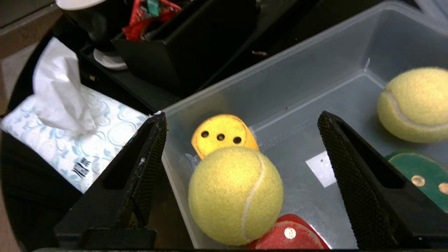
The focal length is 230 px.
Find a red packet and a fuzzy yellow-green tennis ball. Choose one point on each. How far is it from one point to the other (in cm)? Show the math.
Red packet: pixel (291, 235), depth ≈ 17.1 cm
Fuzzy yellow-green tennis ball: pixel (232, 200), depth ≈ 14.9 cm
Difference in the image plane ≈ 5.6 cm
Depth difference = 17.1 − 14.9 = 2.2 cm
Distance = √(difference in the image plane² + depth difference²) = √(5.6² + 2.2²) = 6.0 cm
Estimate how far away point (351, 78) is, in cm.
28.1
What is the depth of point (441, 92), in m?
0.18
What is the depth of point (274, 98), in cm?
26.0
